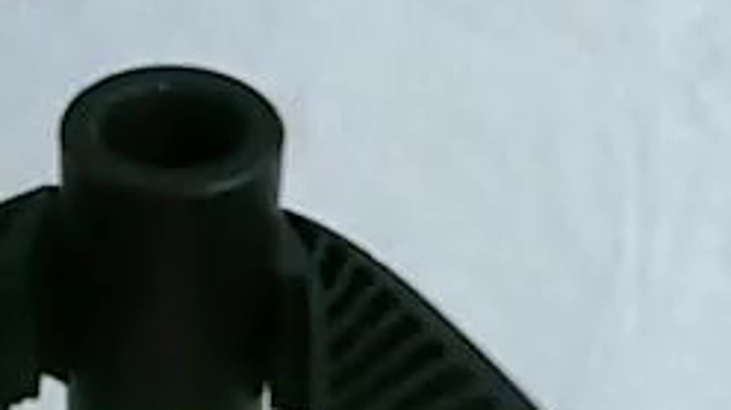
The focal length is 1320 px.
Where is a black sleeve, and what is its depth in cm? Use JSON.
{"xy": [175, 199], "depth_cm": 11.9}
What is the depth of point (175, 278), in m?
0.124
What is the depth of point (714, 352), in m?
0.263
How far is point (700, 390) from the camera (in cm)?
26.2
